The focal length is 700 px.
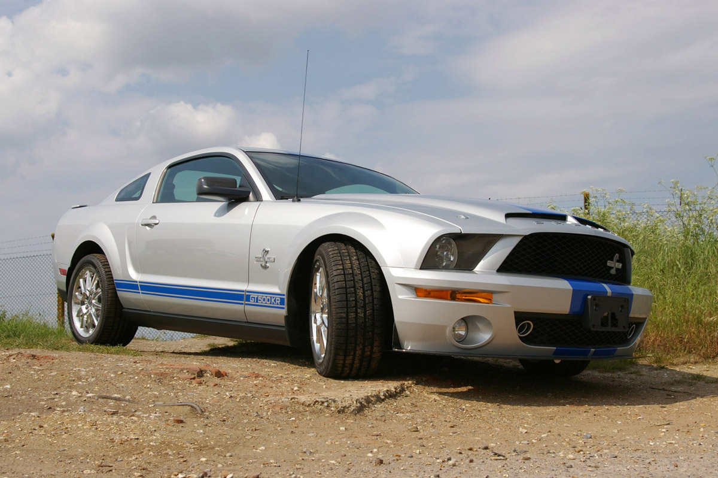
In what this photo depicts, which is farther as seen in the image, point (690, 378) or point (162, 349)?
point (162, 349)

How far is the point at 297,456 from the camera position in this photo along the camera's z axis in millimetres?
2709

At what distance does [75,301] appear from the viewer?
5.94 metres

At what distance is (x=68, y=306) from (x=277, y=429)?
3609 mm

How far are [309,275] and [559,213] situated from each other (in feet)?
5.14

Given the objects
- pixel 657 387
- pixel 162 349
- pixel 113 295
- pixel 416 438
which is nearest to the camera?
pixel 416 438

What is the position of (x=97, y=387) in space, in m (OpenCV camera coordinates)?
(-1.34, 0.76, 3.56)

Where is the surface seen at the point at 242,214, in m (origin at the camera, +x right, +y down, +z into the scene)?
(-0.76, -0.16, 4.57)

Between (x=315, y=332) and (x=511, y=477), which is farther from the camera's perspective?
(x=315, y=332)

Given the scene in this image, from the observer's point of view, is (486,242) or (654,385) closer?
(486,242)

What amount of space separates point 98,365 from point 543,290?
8.50 feet

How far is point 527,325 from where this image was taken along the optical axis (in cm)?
374

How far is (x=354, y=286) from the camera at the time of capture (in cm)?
380

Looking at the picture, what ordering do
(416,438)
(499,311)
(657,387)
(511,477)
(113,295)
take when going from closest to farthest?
(511,477) < (416,438) < (499,311) < (657,387) < (113,295)

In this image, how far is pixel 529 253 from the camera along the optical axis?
3.75 m

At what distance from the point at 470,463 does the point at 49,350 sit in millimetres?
3463

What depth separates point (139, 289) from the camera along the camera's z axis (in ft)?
17.3

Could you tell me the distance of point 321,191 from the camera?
15.7ft

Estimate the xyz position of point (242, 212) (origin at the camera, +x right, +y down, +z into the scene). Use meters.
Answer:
(-0.77, -0.17, 4.58)

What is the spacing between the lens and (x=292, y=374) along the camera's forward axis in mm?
4344

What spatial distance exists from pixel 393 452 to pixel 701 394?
2.52 meters

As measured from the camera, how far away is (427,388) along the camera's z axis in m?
3.97

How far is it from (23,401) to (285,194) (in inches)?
79.7
